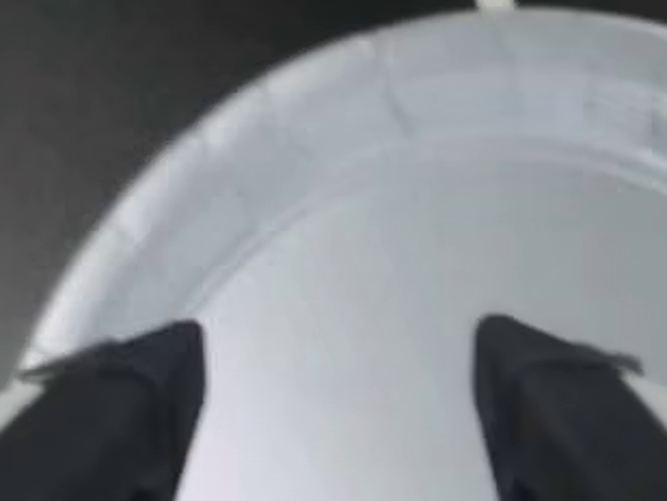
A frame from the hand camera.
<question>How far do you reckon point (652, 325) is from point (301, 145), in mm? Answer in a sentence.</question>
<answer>Point (652, 325) and point (301, 145) sit about 106 mm from each other.</answer>
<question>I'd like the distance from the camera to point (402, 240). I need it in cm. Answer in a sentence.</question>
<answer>Point (402, 240) lies at roughly 36.1 cm from the camera.</answer>
